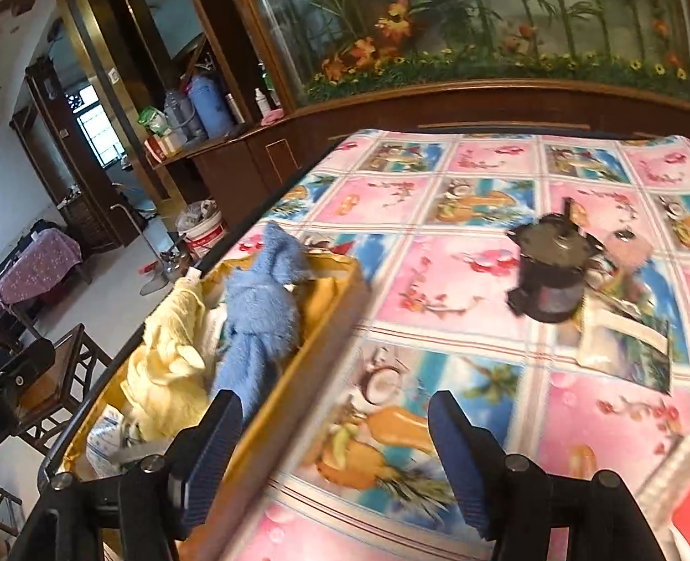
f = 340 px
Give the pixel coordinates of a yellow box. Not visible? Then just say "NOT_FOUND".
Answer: <339, 308>
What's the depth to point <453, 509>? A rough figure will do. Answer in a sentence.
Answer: Its depth is about 15 centimetres.
